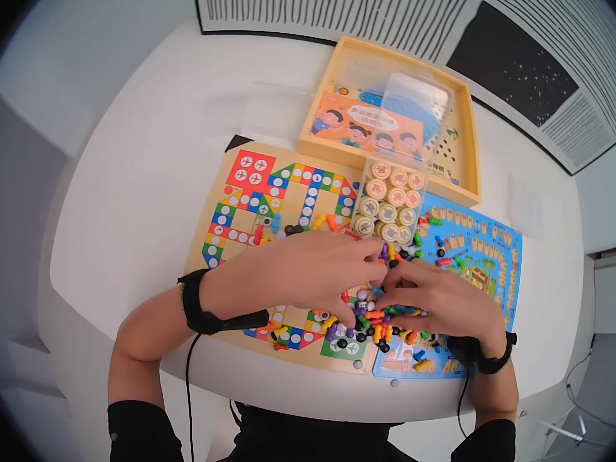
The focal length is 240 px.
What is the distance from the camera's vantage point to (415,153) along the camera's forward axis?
34.2 centimetres

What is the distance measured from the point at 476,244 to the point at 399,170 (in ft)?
0.639

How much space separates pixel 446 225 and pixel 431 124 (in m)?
0.196

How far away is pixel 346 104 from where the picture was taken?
0.356 metres

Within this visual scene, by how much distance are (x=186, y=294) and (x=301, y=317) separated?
0.152m

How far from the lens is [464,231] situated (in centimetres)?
32.4

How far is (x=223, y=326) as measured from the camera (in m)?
0.206

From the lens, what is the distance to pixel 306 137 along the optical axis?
305mm

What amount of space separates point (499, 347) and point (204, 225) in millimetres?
414

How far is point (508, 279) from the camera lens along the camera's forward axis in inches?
12.35

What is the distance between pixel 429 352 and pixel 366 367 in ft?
0.335

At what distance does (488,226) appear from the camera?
0.329m

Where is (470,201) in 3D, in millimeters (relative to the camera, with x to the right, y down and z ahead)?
(259, -47, 313)

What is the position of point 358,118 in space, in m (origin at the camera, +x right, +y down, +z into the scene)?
(0.081, -0.184, 0.349)

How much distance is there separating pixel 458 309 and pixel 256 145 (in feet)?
1.127

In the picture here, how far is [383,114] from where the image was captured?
356 millimetres

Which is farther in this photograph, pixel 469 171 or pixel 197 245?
pixel 469 171

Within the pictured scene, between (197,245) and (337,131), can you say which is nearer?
(197,245)

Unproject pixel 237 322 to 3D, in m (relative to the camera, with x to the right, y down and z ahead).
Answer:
(-0.071, 0.091, 0.216)

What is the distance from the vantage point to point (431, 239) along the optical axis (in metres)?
0.319
